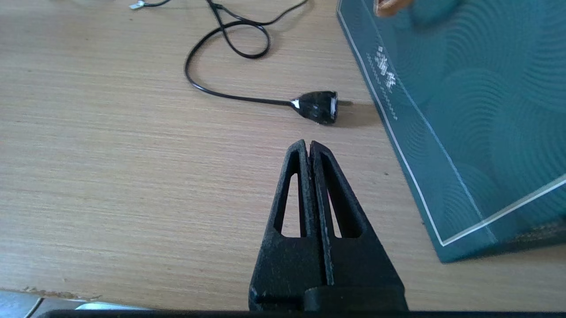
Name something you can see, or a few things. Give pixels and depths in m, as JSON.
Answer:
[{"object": "black plug", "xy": [318, 106], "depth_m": 0.254}, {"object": "dark teal box", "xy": [464, 111], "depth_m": 0.163}]

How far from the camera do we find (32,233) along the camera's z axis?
0.703 feet

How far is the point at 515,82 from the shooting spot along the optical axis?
130mm

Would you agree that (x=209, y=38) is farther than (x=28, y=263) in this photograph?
Yes

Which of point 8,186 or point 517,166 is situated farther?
point 8,186

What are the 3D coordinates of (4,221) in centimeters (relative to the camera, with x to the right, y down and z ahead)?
(-21.8, 4.8, 21.9)

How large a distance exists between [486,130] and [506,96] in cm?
2.1

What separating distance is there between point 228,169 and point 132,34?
0.227 meters

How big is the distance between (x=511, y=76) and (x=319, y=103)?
0.145m

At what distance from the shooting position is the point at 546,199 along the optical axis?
12.2cm

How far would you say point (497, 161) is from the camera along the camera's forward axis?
0.145 metres

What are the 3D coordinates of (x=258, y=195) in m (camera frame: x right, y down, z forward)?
(-0.021, 0.029, 0.231)

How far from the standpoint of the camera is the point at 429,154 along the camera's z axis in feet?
0.656

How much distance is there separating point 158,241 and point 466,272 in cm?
22.5

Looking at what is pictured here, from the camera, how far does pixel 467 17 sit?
0.152 m

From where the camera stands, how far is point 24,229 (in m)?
0.216

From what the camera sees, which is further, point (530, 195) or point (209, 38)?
point (209, 38)

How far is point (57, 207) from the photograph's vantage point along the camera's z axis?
0.225 m
